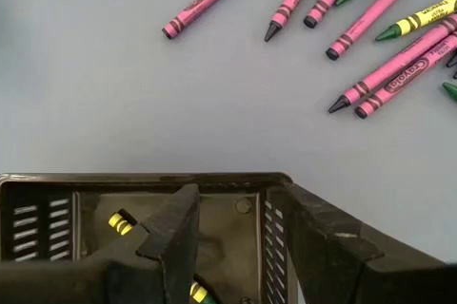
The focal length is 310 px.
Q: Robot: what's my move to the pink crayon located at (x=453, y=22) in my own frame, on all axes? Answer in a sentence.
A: Shift 127 mm right, 60 mm up and 95 mm forward.
